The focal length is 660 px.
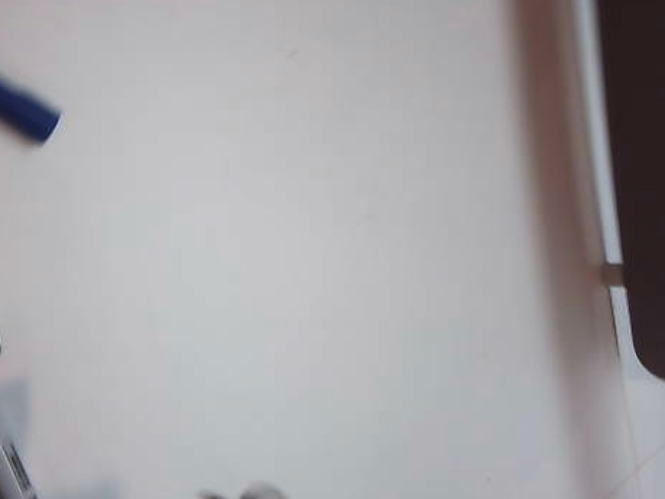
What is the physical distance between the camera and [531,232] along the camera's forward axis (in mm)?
585

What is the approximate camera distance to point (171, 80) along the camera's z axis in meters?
0.35

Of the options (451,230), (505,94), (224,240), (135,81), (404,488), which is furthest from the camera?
(505,94)

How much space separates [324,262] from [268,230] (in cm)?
4.9

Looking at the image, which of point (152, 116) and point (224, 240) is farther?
point (224, 240)

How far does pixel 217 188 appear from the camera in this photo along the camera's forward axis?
0.37 meters

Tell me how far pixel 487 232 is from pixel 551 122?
144mm

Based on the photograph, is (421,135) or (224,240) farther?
(421,135)

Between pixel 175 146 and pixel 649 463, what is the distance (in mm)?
611

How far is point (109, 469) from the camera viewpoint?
0.32m

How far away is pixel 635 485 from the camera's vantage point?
682mm

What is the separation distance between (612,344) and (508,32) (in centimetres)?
32.1

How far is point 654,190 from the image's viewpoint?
600mm

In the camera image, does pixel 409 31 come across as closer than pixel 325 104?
No

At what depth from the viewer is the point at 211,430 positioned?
36.2 centimetres

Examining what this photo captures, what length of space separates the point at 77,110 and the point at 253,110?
10.7 cm

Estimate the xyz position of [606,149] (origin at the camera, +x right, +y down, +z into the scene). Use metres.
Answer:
(0.254, -0.093, 0.630)

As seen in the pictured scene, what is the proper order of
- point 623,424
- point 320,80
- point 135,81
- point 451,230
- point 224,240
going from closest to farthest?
point 135,81, point 224,240, point 320,80, point 451,230, point 623,424

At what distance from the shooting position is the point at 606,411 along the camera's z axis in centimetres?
65.4

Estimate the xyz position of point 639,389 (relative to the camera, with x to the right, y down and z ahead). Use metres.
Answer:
(0.316, 0.145, 0.703)

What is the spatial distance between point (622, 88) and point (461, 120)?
180 millimetres

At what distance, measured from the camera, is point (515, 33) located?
57.7 cm

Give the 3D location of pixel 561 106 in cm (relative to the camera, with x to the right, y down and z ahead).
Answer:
(21.2, -13.3, 62.5)
